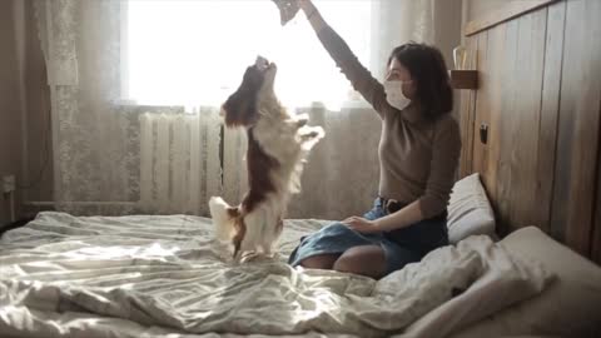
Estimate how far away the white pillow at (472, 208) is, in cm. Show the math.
Opposite edges: (472, 174), (472, 235)
Actual size ≈ 19.1 cm
Size in the image = 235 - 174 = 61 px
Focal length ≈ 570 px
Depth = focal length * actual size / size in the image = 570 * 19.1 / 61 = 178.5 cm
